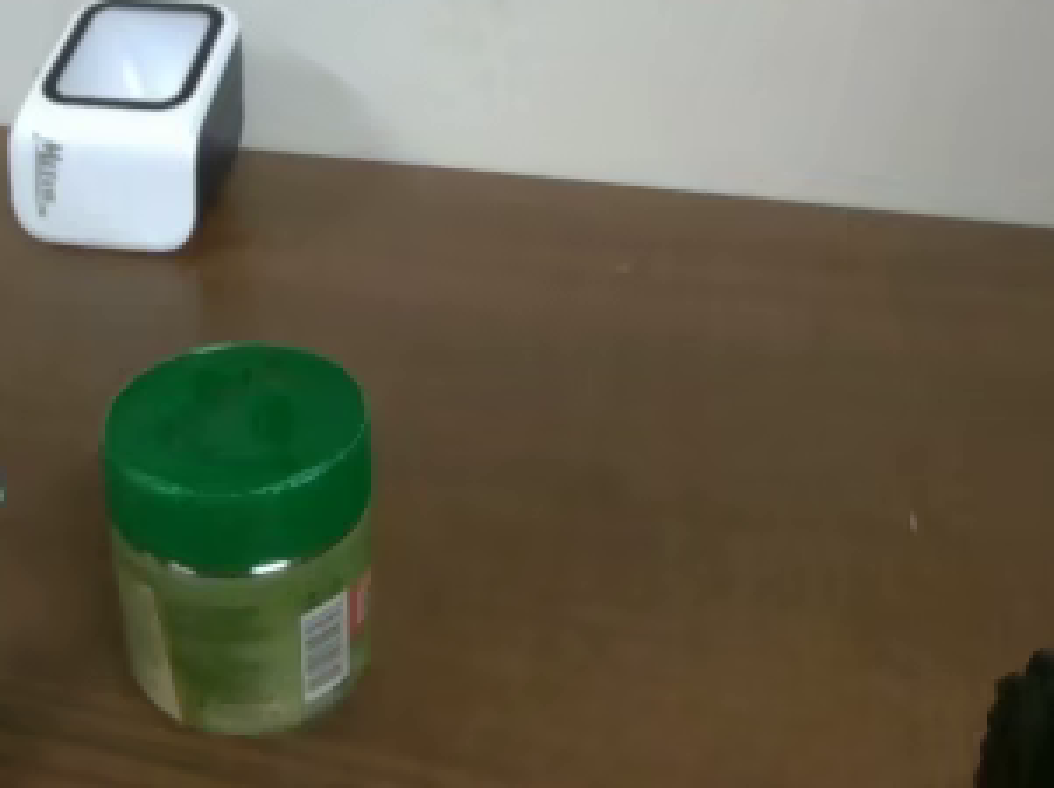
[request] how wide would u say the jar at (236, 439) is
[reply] 6.1 cm
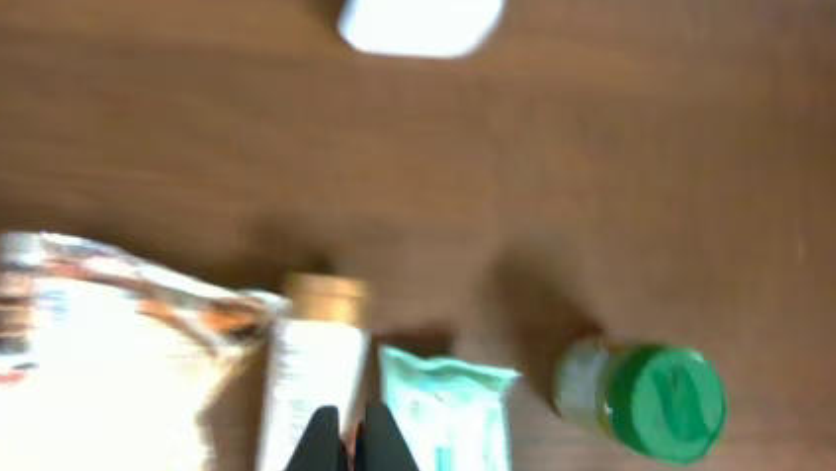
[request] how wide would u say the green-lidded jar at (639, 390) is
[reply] 6.1 cm
